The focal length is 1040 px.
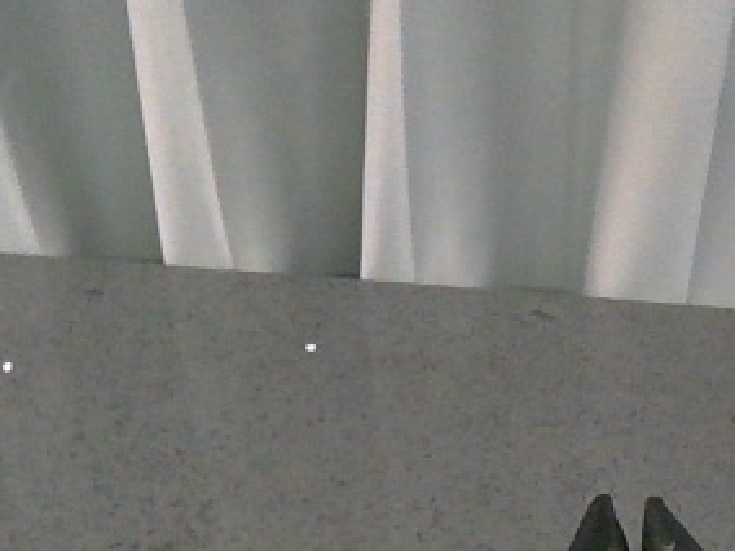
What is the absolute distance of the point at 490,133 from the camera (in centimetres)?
61.0

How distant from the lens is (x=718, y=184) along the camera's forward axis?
58.8 cm

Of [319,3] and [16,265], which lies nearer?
[319,3]

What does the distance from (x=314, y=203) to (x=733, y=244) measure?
0.892ft

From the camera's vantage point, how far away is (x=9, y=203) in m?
0.701

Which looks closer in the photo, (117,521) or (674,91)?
(117,521)

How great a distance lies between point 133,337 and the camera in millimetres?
639

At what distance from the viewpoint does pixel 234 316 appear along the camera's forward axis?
65.6cm

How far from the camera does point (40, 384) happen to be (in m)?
0.599

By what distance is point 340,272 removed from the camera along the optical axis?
73.2 centimetres

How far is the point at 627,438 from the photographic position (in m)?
0.525

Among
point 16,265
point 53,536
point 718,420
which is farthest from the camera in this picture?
point 16,265

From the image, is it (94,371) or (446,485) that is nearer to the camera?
(446,485)

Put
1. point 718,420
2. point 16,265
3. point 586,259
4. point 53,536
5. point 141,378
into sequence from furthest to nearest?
point 16,265
point 586,259
point 141,378
point 718,420
point 53,536

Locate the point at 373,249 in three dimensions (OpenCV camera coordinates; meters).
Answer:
(0.006, -0.016, 0.668)

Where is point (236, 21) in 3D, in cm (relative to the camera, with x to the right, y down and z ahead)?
(-7.1, -14.2, 60.4)

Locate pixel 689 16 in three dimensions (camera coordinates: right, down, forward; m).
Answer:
(0.170, -0.137, 0.532)

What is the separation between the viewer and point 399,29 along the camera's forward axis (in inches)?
22.32

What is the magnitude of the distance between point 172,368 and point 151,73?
169 millimetres

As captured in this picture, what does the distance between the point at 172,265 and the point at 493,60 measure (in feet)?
0.869

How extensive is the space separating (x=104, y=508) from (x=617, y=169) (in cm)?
33.6

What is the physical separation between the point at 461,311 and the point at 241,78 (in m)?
0.192

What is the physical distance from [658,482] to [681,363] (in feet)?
0.369
